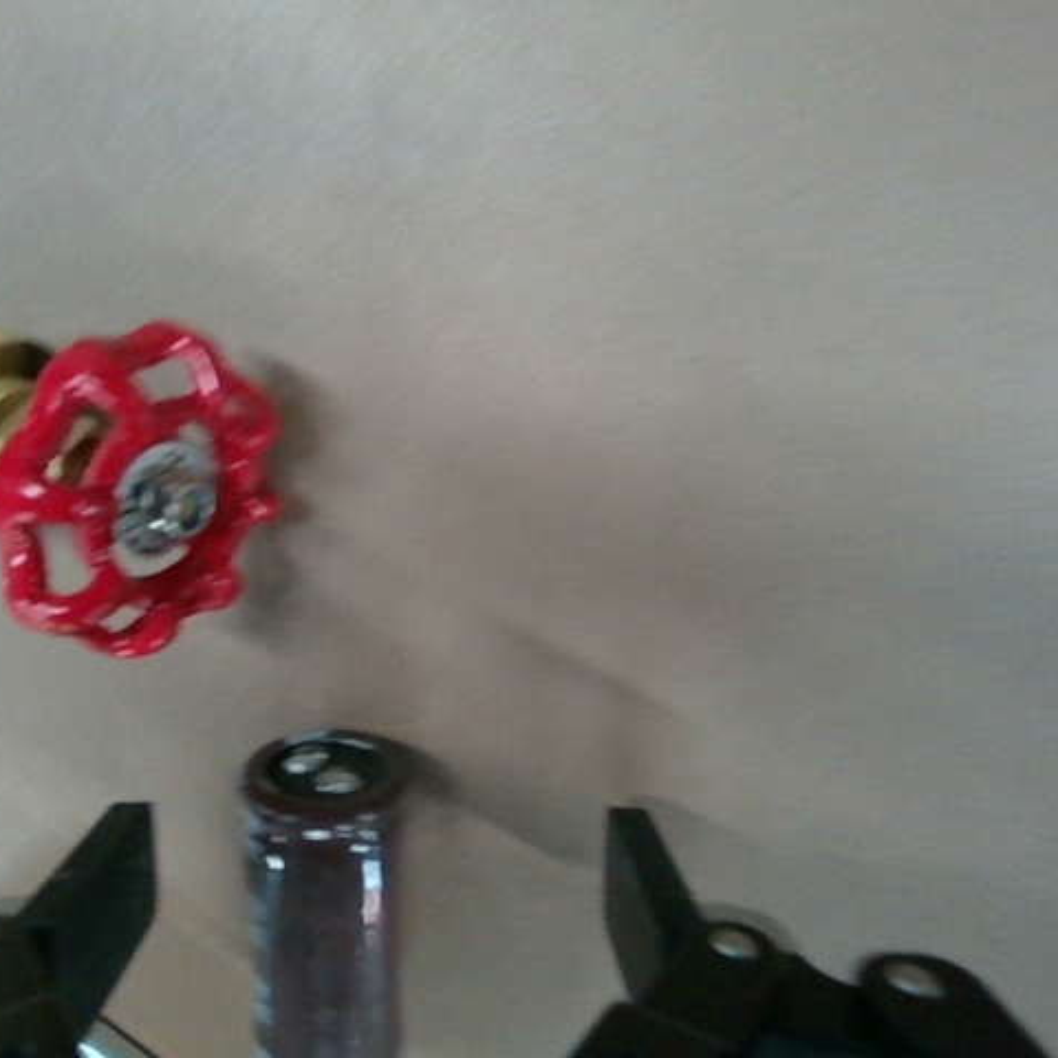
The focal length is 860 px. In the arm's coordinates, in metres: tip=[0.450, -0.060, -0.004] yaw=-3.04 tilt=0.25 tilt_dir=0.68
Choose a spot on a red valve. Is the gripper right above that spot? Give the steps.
Red valve: pixel (135, 488)
Spot straight below the gripper: (378, 861)
Gap right in the image: about -0.025 m
Gap up in the image: about 0.078 m
Image right, in the arm's axes = (cos(yaw), sin(yaw)) = (cos(-3.04), sin(-3.04)) = (-0.995, -0.101)
Image up, in the arm's axes = (-sin(yaw), cos(yaw)) = (0.101, -0.995)
Move = gap right * image right + gap up * image up = -0.025 * (-0.995, -0.101) + 0.078 * (0.101, -0.995) = (0.033, -0.075) m
Target = tip + move = (0.450, -0.060) + (0.033, -0.075) = (0.483, -0.135) m
Length of the move = sqrt(0.033^2 + (-0.075)^2) = 0.082 m
Lined up (within 0.02 m)? 0.082 >= 0.02, so no
